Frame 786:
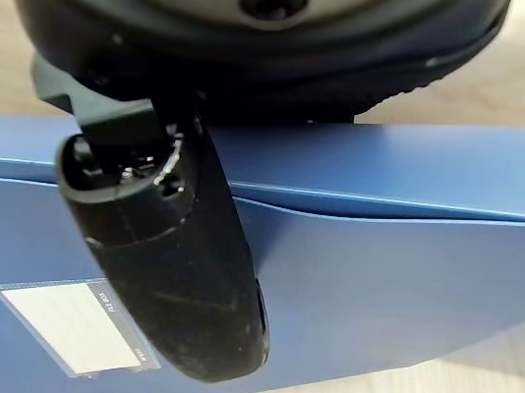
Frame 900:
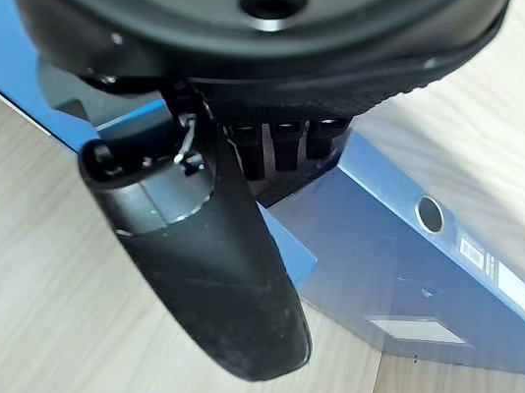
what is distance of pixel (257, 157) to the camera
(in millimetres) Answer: 114
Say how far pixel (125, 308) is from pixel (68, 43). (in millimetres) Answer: 262
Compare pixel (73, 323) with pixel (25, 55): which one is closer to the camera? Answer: pixel (25, 55)
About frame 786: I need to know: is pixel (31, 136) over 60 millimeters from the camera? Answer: Yes.
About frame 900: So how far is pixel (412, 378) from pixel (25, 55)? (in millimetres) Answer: 492
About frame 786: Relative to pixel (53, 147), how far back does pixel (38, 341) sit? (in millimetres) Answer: 46
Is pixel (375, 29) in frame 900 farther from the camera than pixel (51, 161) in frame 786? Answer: No.
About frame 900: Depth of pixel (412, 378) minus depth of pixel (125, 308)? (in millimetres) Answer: 123
